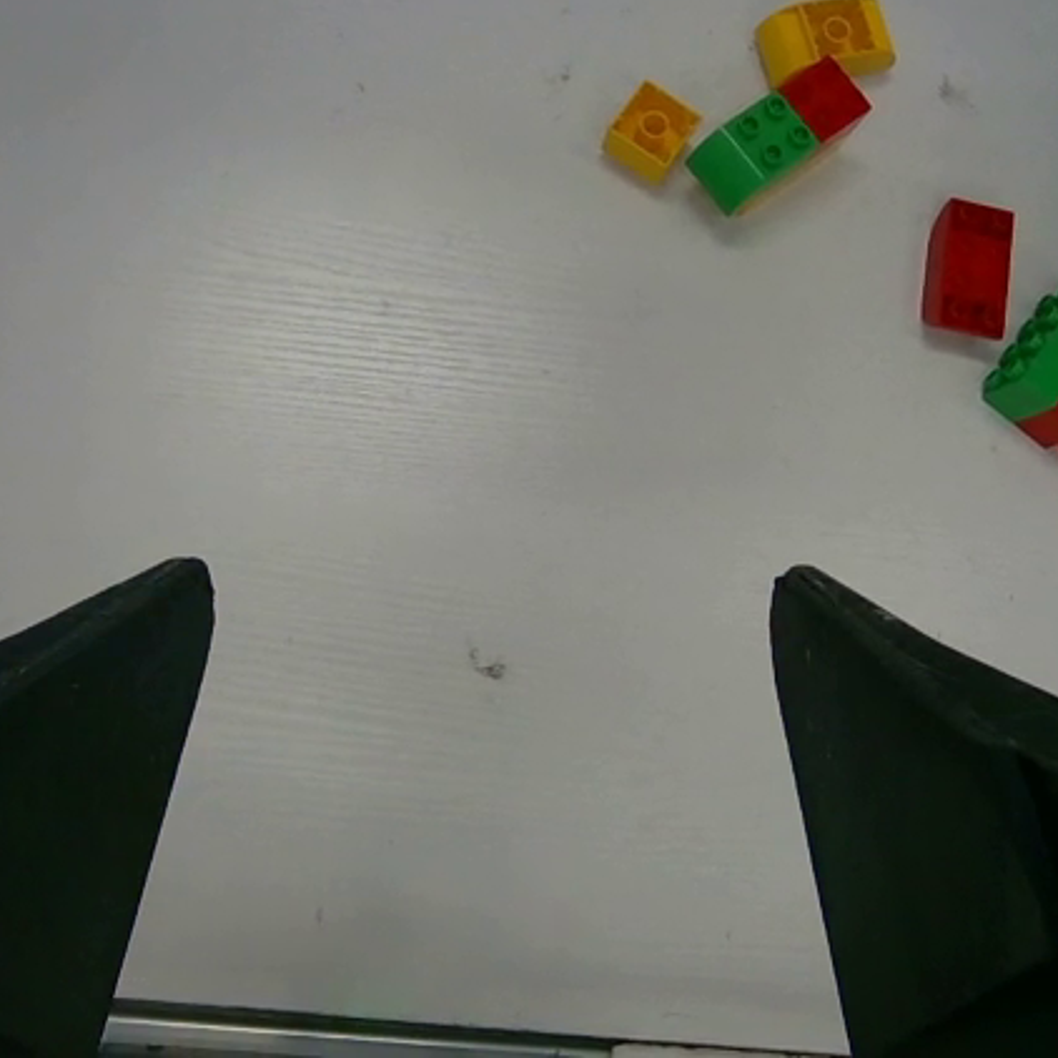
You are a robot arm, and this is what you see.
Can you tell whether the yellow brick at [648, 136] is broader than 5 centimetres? no
